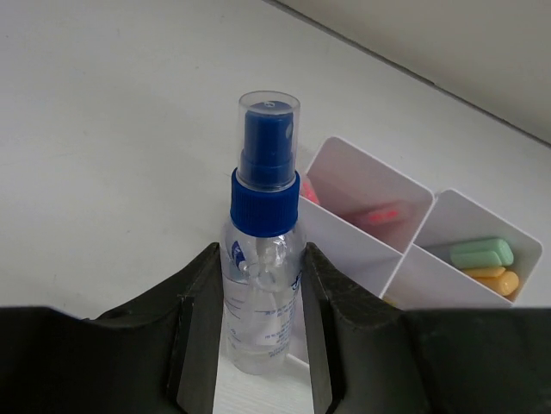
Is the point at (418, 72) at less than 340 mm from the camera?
No.
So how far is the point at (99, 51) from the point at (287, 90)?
About 220 mm.
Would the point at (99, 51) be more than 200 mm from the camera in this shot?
Yes.
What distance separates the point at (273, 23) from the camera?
About 456 mm.
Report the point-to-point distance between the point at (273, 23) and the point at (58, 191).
About 341 mm.
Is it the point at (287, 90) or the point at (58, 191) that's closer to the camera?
The point at (58, 191).
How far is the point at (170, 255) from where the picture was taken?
About 318 mm.
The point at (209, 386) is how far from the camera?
About 106 mm.
